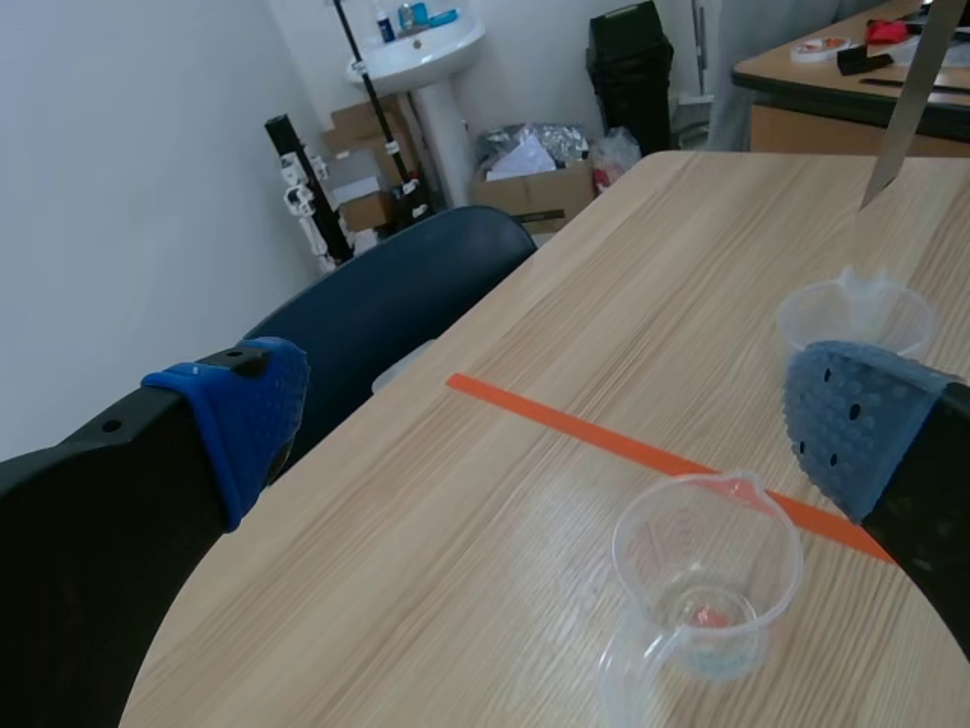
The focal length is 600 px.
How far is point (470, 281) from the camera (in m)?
0.750
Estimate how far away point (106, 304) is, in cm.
156.6
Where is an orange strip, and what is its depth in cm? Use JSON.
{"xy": [807, 516], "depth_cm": 39.8}
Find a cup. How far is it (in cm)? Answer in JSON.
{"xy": [705, 546], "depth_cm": 36.5}
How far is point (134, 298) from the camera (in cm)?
163.3
